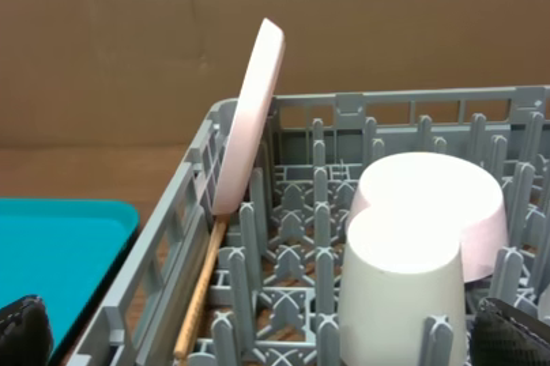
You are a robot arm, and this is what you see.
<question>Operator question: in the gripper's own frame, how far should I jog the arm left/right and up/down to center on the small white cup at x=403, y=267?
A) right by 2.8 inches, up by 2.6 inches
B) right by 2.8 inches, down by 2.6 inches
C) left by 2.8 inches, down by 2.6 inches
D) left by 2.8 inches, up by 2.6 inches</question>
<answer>B)</answer>
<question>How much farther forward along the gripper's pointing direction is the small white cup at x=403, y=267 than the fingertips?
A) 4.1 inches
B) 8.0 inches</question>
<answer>A)</answer>
